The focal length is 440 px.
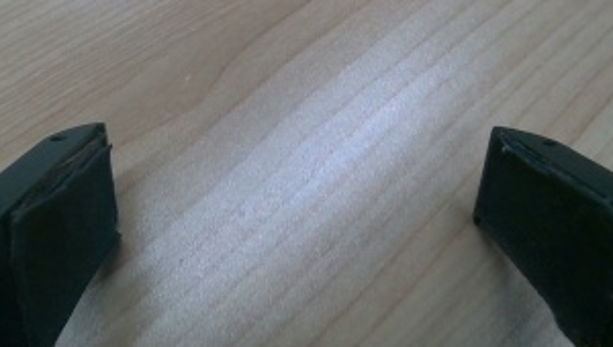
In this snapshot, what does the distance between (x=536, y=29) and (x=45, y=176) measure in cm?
13.3

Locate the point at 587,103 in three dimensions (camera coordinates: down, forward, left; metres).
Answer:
(-0.019, 0.125, -0.075)

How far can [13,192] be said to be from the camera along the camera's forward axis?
62mm

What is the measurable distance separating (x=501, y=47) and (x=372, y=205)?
0.205 ft

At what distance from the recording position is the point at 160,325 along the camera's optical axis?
0.296 ft

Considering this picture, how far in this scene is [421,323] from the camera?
3.82 inches

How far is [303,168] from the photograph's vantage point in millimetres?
108

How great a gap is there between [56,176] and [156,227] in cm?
3.2

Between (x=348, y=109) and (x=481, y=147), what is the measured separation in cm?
3.5

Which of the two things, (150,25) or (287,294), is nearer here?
(287,294)

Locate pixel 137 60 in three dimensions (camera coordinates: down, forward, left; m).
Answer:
(-0.030, 0.114, 0.045)

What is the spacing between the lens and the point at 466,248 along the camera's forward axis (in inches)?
4.13

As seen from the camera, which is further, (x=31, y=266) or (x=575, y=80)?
(x=575, y=80)

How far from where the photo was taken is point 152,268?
0.094 m

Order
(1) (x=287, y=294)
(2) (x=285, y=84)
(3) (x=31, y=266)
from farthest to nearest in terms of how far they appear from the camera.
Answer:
(2) (x=285, y=84), (1) (x=287, y=294), (3) (x=31, y=266)

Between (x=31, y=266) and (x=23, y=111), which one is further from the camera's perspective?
(x=23, y=111)

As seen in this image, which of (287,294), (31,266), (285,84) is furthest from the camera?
(285,84)

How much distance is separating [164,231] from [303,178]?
35mm

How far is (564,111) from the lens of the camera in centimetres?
12.3

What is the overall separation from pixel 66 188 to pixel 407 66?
0.091 m

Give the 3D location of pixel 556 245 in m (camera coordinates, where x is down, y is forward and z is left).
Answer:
(0.012, 0.078, -0.042)

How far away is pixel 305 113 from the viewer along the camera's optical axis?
0.114 m

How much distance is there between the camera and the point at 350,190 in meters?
0.107
